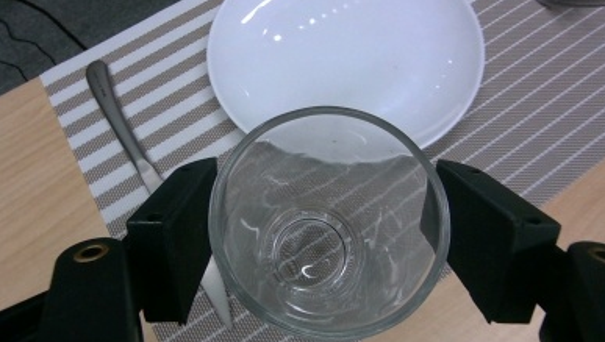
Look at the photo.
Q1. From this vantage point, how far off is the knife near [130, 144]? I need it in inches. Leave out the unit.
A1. 9.6

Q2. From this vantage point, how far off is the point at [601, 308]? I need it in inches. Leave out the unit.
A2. 2.1

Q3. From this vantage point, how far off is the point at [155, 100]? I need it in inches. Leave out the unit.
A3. 10.2

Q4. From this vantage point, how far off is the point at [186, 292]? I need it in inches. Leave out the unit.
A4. 3.1

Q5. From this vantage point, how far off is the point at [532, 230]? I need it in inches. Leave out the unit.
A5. 2.7

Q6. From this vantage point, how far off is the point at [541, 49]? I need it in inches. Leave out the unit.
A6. 10.2

